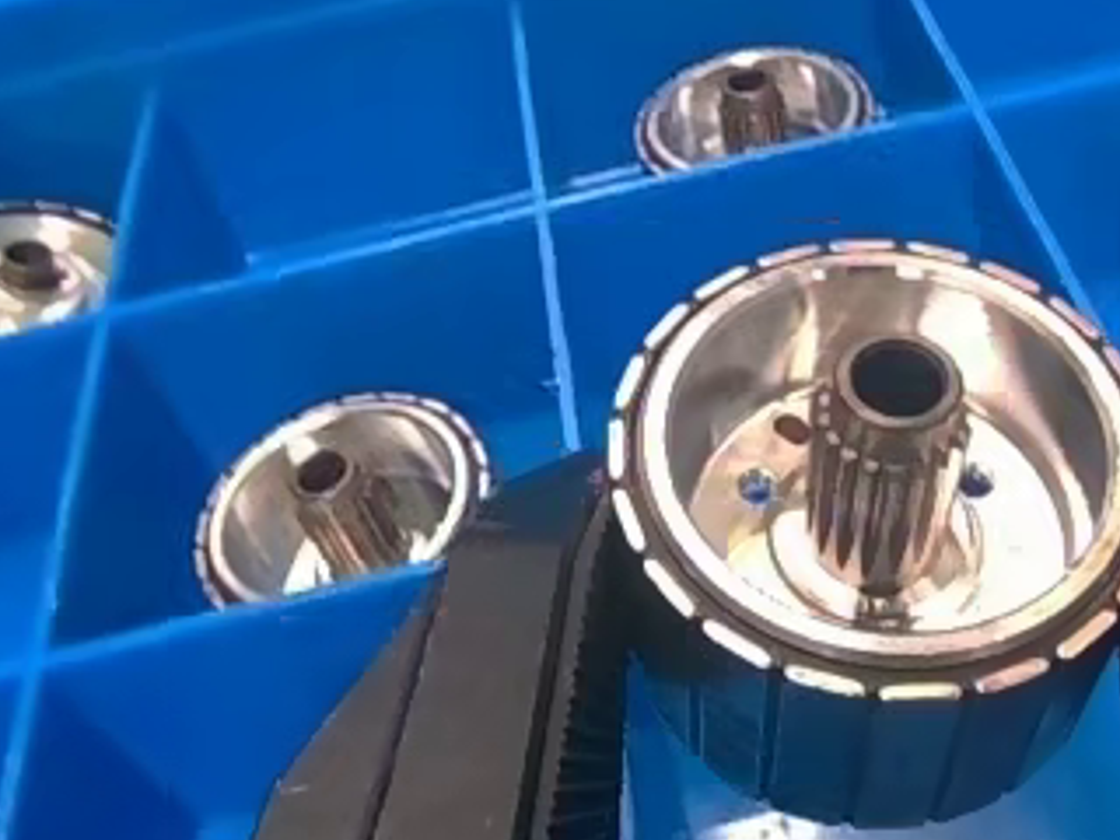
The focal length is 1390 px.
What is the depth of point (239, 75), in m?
0.182
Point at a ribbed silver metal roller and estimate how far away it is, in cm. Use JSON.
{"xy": [887, 460], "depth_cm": 8.3}
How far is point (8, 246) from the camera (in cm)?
17.2
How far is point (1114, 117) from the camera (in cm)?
16.3
